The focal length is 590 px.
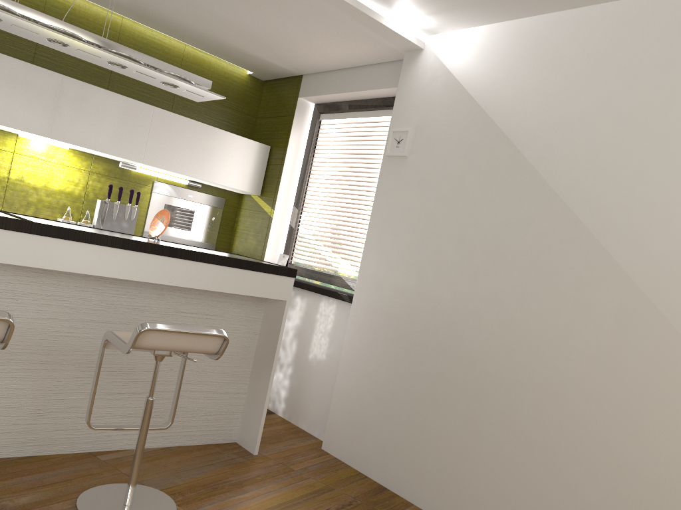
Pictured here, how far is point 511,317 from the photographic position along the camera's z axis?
9.86 ft

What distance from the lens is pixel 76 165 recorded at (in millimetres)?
4349

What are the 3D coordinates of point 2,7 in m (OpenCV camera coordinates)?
(-1.46, -1.07, 2.55)

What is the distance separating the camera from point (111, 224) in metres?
4.42

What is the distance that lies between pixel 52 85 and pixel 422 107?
2.41 meters

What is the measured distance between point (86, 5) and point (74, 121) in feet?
3.07

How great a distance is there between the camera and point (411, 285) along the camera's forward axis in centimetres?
352

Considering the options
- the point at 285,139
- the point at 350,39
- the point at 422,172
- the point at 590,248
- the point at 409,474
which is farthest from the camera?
the point at 285,139

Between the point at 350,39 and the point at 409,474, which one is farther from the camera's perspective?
the point at 350,39

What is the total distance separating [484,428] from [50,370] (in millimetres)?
2178

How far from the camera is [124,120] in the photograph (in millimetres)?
4199

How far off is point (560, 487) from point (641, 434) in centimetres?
45

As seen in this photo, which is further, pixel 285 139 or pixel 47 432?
pixel 285 139

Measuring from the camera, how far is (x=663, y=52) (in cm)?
266

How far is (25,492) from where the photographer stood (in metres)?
2.51

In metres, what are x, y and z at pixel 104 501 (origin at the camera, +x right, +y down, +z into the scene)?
(-1.02, 1.07, 2.55)

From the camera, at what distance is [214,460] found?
10.8ft

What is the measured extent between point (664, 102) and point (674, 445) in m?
1.47

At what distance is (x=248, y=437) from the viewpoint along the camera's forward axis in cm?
357

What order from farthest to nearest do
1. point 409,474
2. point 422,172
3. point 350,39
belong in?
point 350,39, point 422,172, point 409,474

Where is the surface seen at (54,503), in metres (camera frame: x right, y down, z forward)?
(-1.20, 1.04, 2.47)

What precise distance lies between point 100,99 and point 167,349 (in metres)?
2.40
